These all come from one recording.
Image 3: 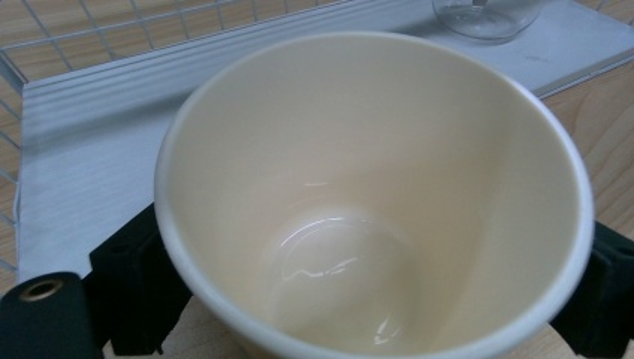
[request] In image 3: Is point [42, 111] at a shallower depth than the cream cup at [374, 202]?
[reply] No
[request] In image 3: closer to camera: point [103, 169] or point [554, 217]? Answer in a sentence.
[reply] Between point [103, 169] and point [554, 217], the one more in the foreground is point [554, 217].
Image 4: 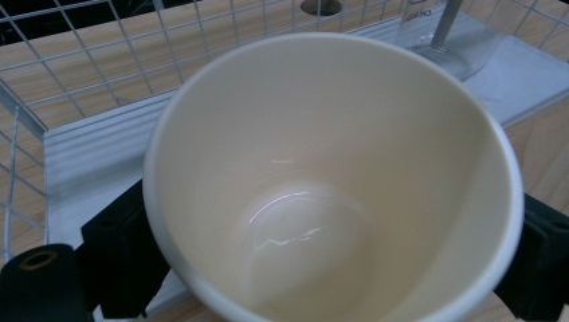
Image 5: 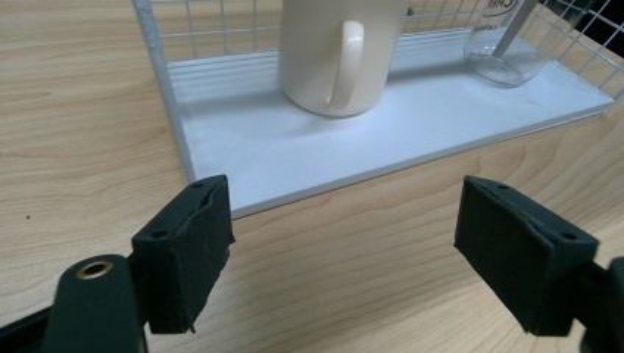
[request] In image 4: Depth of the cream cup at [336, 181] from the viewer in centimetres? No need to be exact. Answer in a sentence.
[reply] The image puts the cream cup at [336, 181] at a depth of 13cm.
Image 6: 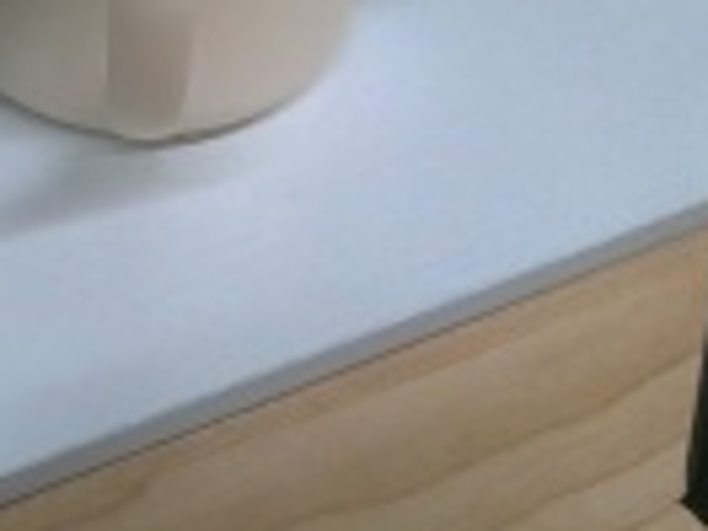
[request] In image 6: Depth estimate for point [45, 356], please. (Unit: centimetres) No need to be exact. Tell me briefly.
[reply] The distance between the lens and point [45, 356] is 18cm.
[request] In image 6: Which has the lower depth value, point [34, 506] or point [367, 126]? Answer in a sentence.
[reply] Of point [367, 126] and point [34, 506], the one nearer the lens is point [34, 506].
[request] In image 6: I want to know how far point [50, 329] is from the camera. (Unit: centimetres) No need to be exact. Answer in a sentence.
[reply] As far as I can tell, point [50, 329] is 19cm from the camera.
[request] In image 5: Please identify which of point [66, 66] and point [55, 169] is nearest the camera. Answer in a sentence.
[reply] Of point [55, 169] and point [66, 66], the one nearer the lens is point [55, 169].
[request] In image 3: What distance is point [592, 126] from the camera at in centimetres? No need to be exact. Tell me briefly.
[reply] Point [592, 126] sits 20cm from the camera.
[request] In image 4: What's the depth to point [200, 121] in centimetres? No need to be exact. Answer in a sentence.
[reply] From where the picture was taken, point [200, 121] is about 9cm away.
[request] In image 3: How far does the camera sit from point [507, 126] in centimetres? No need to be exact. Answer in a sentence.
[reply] From where the picture was taken, point [507, 126] is about 8cm away.
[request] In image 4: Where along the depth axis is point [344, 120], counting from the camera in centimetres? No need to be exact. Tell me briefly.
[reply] From the lens, point [344, 120] is about 11cm away.
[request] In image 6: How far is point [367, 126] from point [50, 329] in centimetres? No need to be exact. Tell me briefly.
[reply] Measured in 3D, the distance from point [367, 126] to point [50, 329] is 8cm.
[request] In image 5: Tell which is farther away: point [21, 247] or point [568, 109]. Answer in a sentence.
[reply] Between point [21, 247] and point [568, 109], the more distant from the lens is point [568, 109].
